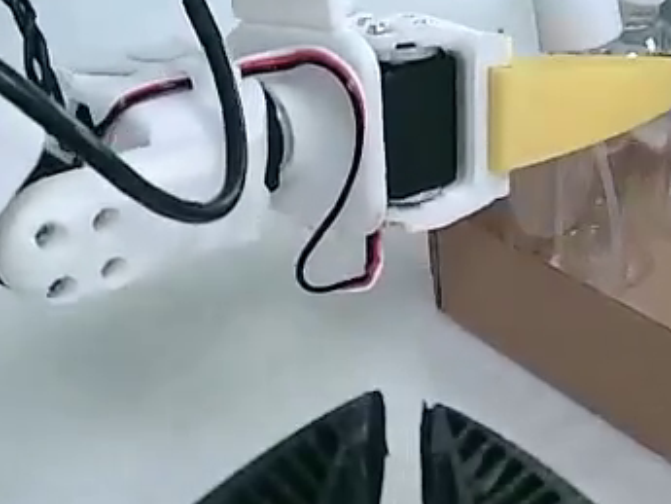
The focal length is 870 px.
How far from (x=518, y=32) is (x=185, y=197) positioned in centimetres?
39.4

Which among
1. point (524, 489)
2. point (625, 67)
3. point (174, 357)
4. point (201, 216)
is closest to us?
point (524, 489)

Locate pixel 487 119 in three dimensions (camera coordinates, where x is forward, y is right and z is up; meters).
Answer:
(0.204, 0.035, 0.031)

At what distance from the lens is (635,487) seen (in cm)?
24.9

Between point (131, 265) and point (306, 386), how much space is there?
147 mm

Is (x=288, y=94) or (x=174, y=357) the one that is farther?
(x=174, y=357)

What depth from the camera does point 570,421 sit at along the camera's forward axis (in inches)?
10.75

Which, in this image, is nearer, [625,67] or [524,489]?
[524,489]

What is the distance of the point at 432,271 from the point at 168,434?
106 mm

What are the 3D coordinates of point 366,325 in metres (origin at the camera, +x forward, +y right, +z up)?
(0.322, 0.011, -0.027)

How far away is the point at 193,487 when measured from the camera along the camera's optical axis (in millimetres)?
268

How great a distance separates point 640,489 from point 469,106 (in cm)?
12.8

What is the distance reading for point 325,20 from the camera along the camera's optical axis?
0.18 meters

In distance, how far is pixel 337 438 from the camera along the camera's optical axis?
0.12 m

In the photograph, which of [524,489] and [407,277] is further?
[407,277]

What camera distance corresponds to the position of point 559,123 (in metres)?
0.21

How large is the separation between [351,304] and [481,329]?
0.06m

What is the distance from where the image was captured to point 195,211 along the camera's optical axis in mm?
151

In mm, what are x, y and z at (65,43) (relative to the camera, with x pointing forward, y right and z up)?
(544, -156, 121)

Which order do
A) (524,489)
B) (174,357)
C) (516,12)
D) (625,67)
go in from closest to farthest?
1. (524,489)
2. (625,67)
3. (174,357)
4. (516,12)

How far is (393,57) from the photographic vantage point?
0.623ft

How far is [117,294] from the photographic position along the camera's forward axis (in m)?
0.35

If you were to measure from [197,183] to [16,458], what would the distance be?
0.520 feet
